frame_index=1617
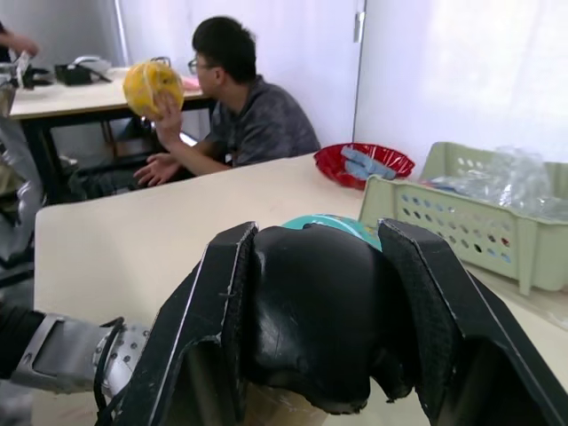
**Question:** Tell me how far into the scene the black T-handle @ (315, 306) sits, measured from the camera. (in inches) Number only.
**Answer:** 2.8

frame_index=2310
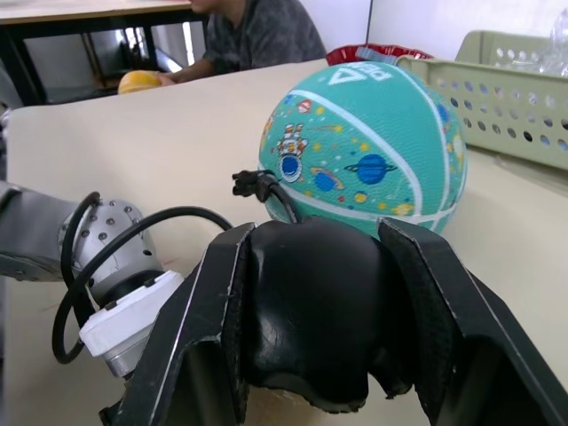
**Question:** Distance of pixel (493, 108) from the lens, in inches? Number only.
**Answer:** 17.4

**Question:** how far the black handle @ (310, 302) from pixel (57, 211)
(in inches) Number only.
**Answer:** 9.8

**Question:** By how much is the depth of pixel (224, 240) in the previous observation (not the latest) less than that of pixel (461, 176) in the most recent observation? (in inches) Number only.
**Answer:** 7.0

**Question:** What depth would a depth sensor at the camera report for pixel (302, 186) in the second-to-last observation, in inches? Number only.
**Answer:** 32.4

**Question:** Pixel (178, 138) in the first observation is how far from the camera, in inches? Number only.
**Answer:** 44.2

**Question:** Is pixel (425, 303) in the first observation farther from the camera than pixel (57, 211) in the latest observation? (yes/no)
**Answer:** No

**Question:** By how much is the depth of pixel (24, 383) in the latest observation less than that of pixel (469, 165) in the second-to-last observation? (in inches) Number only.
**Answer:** 18.7

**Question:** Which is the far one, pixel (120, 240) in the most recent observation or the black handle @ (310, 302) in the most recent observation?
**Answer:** pixel (120, 240) in the most recent observation

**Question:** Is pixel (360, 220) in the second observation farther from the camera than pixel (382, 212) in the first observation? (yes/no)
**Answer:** No

